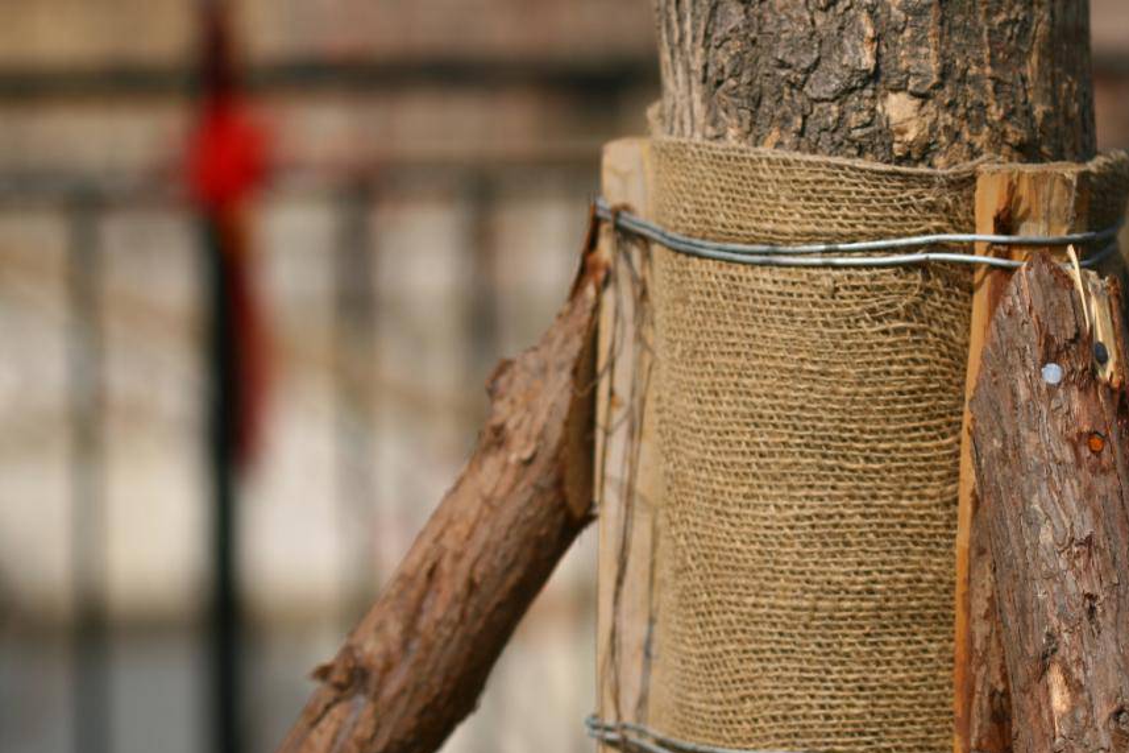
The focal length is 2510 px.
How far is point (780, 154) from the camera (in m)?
1.122
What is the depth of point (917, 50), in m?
1.117
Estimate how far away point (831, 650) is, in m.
1.126
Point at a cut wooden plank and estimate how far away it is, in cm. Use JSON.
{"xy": [975, 584], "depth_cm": 110.8}
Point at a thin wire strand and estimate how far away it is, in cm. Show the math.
Position in the image: (858, 247)
Edge pixels: (596, 210), (1112, 251)
Size in pixels = √((1112 − 596)² + (251 − 210)²) = 518 px
Real size ≈ 23.3 cm
Depth = focal length × real size / size in pixels = 2510 × 23.3 / 518 = 112.9 cm
